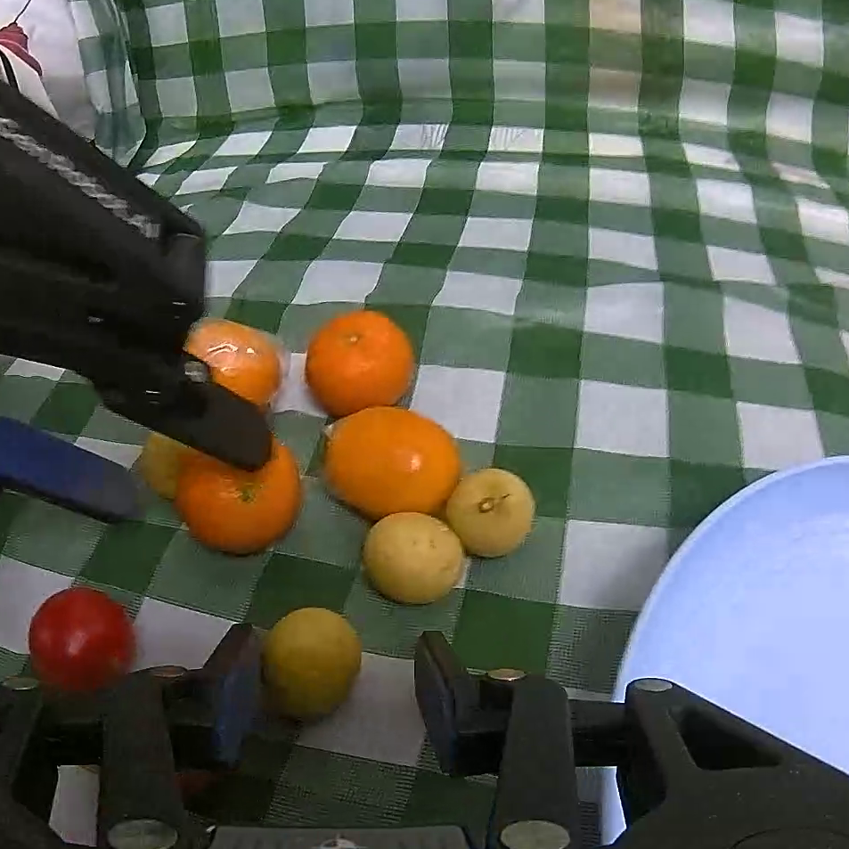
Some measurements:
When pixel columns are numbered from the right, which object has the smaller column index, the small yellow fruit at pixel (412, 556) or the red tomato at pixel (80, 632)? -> the small yellow fruit
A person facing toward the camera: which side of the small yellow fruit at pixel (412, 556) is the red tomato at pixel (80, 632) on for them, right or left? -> right
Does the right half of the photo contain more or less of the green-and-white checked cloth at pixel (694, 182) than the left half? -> more
